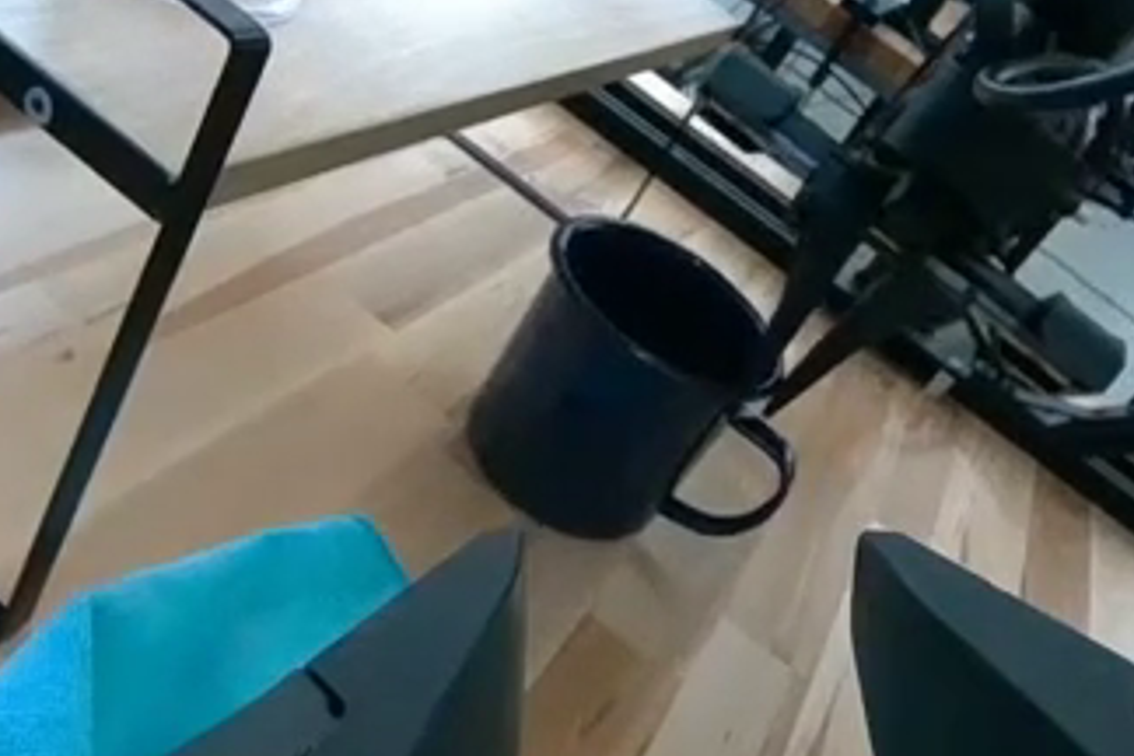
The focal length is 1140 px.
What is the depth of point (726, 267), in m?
0.722
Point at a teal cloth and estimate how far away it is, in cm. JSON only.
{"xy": [173, 645], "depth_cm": 29.7}
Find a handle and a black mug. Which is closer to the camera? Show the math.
Handle: at (733, 523), depth ~ 49.3 cm
Black mug: at (635, 369), depth ~ 38.6 cm
Depths: 38.6 < 49.3
Closer to the camera: black mug
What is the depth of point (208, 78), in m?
0.261
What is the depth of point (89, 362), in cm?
38.1
